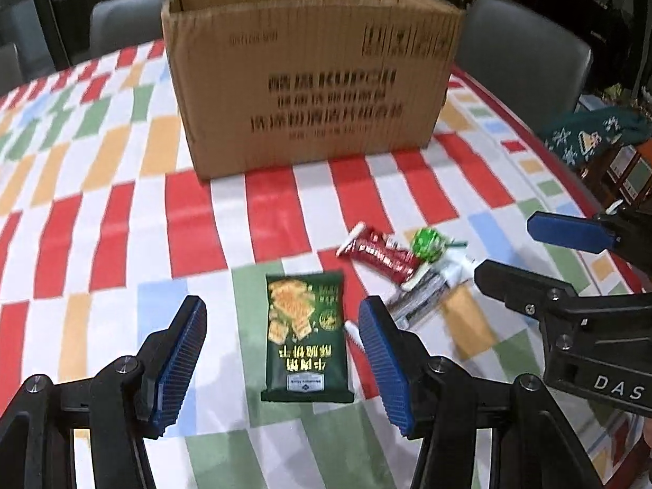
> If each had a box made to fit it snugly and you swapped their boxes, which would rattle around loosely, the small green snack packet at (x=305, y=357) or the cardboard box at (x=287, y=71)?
the small green snack packet
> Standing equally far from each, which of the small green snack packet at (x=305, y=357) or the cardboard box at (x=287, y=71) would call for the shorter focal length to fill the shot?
the cardboard box
